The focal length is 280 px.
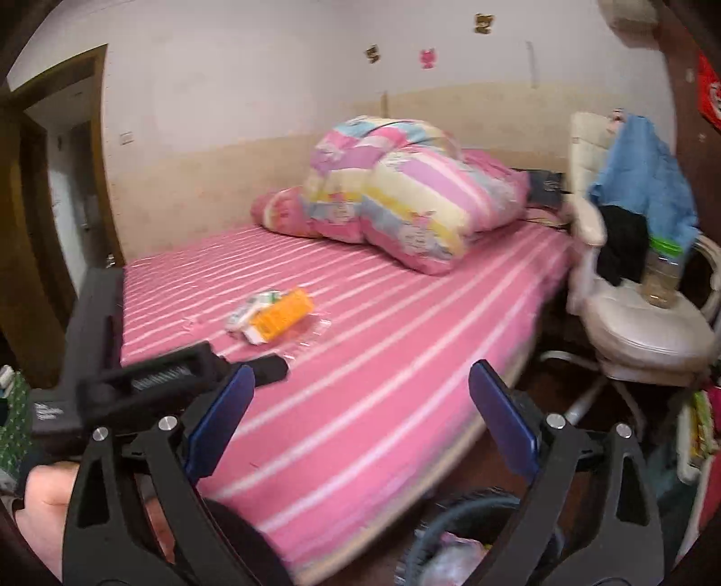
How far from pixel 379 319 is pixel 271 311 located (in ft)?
0.667

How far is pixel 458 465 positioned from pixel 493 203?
0.782 m

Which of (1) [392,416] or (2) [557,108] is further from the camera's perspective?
(2) [557,108]

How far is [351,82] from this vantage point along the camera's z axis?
2.013m

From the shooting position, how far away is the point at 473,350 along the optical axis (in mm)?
482

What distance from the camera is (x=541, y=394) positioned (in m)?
0.832

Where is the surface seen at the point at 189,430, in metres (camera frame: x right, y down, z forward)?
(-0.052, 0.043, 0.064)

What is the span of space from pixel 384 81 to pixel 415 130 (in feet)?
5.243

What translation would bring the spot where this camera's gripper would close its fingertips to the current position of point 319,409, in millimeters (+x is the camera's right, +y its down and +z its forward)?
(-58, 128, 224)

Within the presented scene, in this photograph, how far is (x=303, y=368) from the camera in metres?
0.417

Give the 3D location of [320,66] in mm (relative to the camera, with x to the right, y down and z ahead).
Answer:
(-348, -1870, 1763)

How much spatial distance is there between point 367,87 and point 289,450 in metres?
2.566

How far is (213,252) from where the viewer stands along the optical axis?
1.094 meters

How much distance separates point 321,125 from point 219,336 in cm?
208.0

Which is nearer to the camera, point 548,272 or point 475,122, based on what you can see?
point 548,272

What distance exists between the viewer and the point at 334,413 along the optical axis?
352 mm

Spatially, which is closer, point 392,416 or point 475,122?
point 392,416

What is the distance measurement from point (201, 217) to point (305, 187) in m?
1.133

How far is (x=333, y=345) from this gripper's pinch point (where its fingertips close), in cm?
35.0

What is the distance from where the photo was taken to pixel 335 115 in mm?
2045

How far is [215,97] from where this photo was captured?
53.53 inches

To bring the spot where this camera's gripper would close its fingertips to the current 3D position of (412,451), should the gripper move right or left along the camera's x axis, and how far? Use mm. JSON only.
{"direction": "right", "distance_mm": 73}

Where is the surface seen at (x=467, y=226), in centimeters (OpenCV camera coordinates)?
(26.5, -15.8, 64.5)

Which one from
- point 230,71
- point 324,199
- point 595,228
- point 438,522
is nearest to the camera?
point 438,522

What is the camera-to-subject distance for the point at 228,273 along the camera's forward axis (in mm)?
820

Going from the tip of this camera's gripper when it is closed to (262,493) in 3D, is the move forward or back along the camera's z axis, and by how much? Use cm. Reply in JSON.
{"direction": "forward", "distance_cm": 12.1}

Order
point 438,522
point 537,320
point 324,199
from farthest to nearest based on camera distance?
1. point 324,199
2. point 537,320
3. point 438,522
